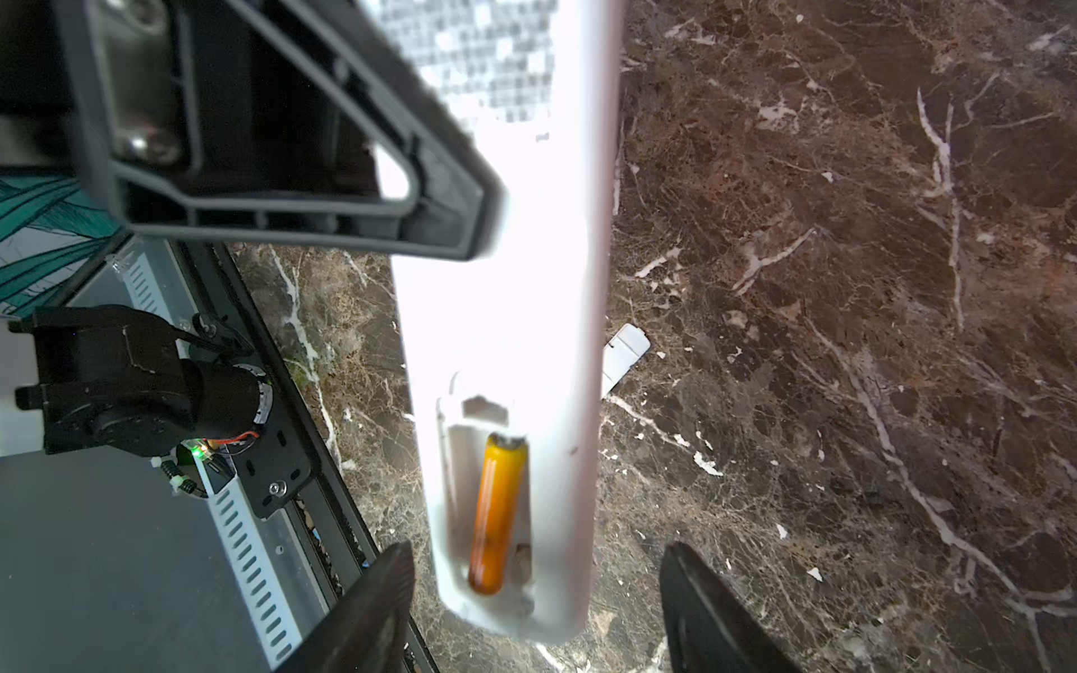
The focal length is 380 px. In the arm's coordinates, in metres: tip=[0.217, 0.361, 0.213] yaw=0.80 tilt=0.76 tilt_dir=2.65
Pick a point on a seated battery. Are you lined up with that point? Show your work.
Seated battery: at (497, 519)
Going straight down, the gripper lands at: (533, 560)
Gap right in the image ~ -0.007 m
Gap up in the image ~ 0.010 m
Image right, in the arm's axes = (cos(yaw), sin(yaw)) = (cos(0.80), sin(0.80)) = (0.697, 0.717)
Image up, in the arm's axes = (-sin(yaw), cos(yaw)) = (-0.717, 0.697)
Move = gap right * image right + gap up * image up = -0.007 * (0.697, 0.717) + 0.010 * (-0.717, 0.697) = (-0.012, 0.002) m
New position = tip + move = (0.217, 0.361) + (-0.012, 0.002) = (0.205, 0.363) m
Distance to move = sqrt((-0.012)**2 + 0.002**2) = 0.012 m
Lined up (within 0.02 m)? 0.012 < 0.02, so yes
